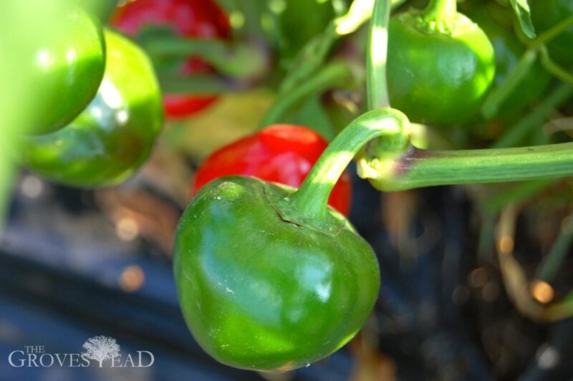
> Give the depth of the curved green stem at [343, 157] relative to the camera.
20.7 cm.
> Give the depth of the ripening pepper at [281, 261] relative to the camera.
20.6 cm.
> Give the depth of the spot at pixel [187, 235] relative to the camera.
21.6 cm.
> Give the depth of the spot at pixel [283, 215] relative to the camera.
21.3 cm.
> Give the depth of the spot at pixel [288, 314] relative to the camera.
20.7 cm.
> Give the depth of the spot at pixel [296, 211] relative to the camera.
21.3 cm.
